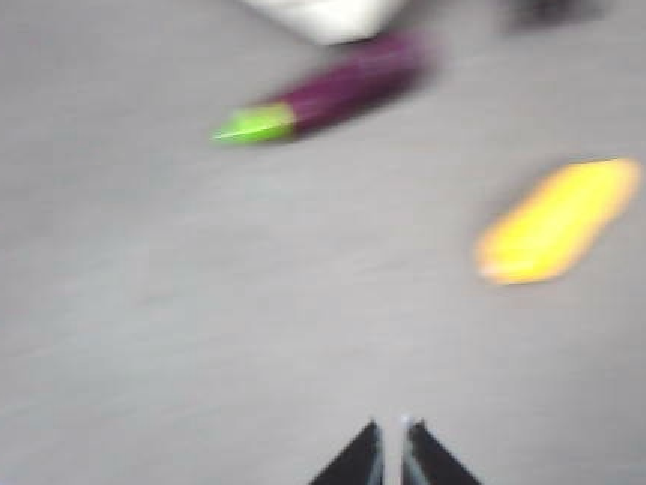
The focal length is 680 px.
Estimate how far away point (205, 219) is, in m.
0.469
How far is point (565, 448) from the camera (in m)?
0.452
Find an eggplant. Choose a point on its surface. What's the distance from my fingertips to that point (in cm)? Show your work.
Where the fingertips would meet: pixel (401, 437), depth ≈ 13.4 cm
Eggplant: pixel (331, 92), depth ≈ 49.6 cm
Ahead = object depth - fingertip depth = 49.6 - 13.4 = 36.2 cm
Right of the fingertips ≈ -5.1 cm
Down from the fingertips ≈ -18.3 cm
Total distance = √(ahead² + right² + down²) = √(36.2² + (-5.1)² + (-18.3)²) = 40.9 cm
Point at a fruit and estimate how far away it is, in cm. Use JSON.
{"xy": [558, 219], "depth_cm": 47.8}
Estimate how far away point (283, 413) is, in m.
0.425
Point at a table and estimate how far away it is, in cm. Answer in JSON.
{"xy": [135, 295], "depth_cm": 43.8}
